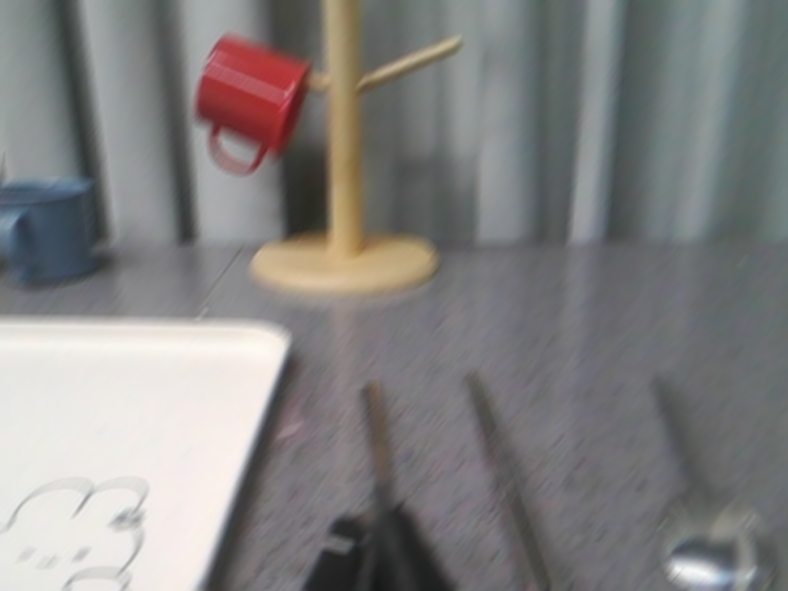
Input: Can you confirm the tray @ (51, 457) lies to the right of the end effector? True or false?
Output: false
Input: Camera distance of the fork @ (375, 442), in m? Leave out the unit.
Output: 0.350
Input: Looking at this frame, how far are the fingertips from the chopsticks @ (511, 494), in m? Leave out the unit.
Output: 0.198
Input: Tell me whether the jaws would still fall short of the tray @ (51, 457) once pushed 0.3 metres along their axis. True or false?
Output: false
